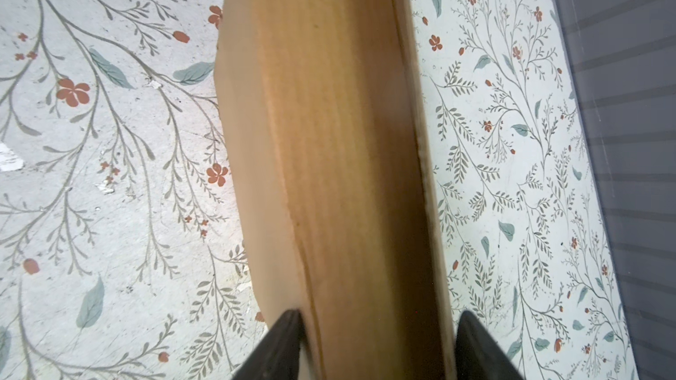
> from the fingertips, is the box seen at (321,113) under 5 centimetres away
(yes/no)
No.
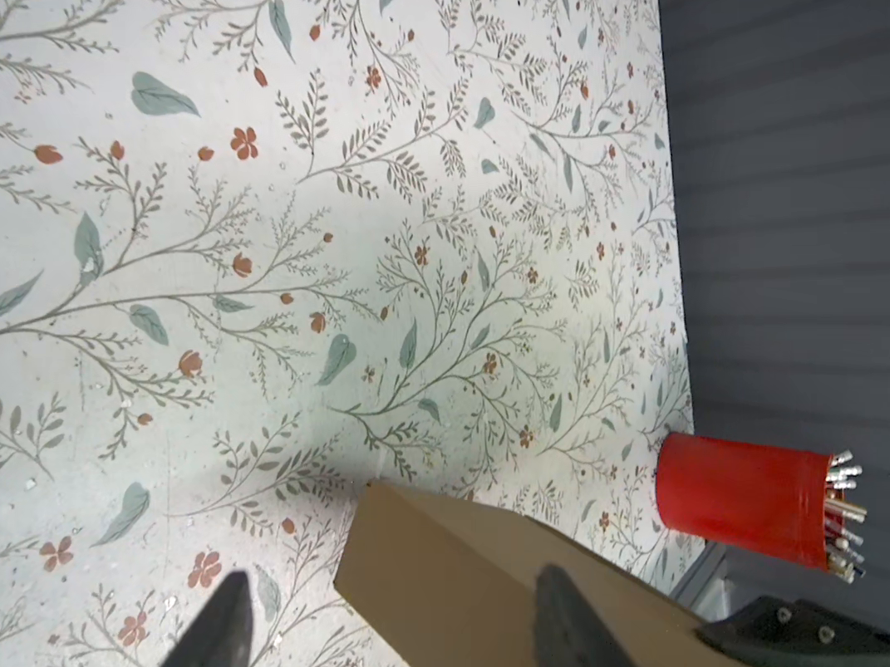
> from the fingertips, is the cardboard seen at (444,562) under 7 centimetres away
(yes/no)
No.
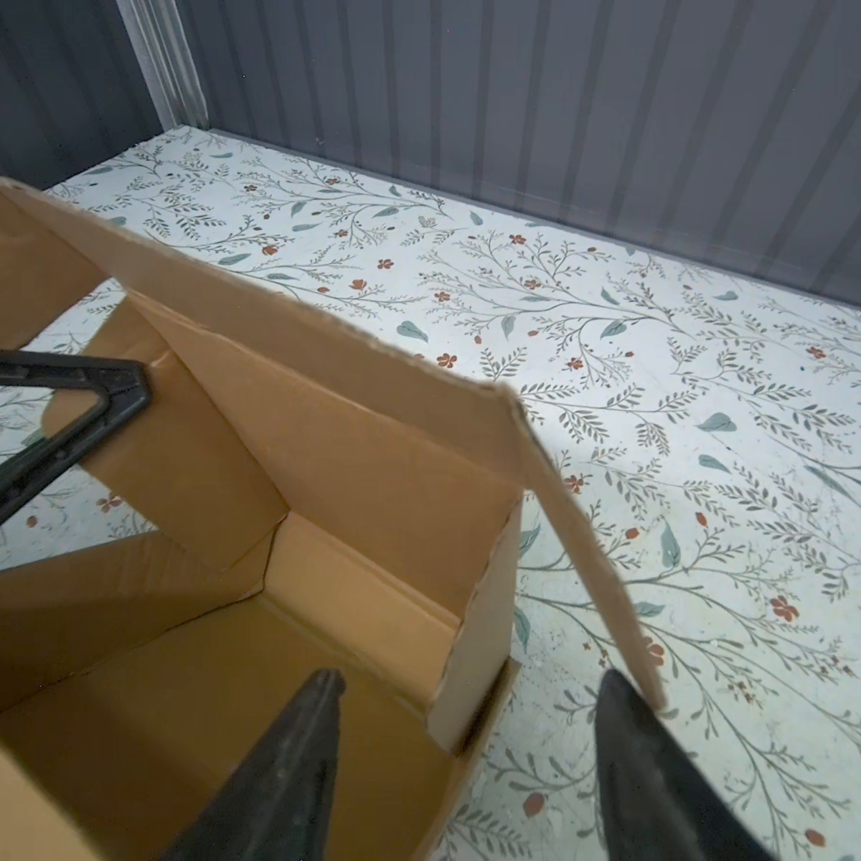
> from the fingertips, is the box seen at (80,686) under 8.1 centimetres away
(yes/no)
No.
